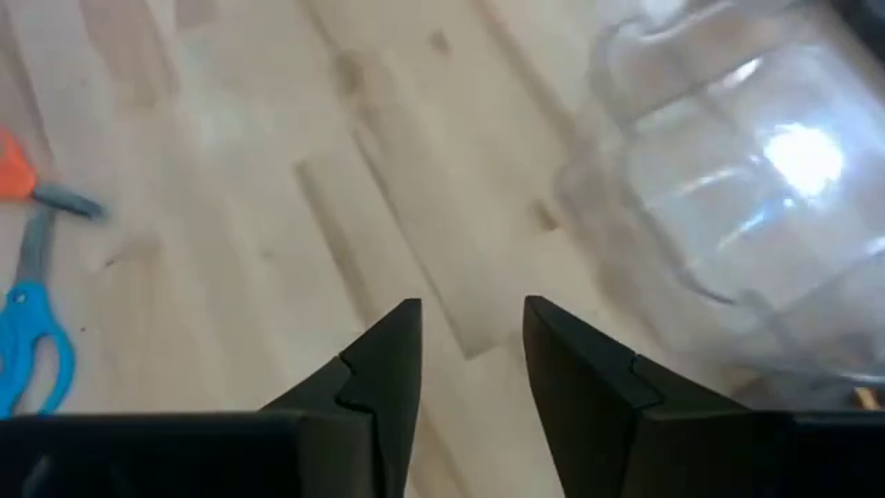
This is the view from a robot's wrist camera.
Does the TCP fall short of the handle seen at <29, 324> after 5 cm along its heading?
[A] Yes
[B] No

A

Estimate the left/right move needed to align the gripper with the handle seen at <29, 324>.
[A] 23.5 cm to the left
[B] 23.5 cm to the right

A

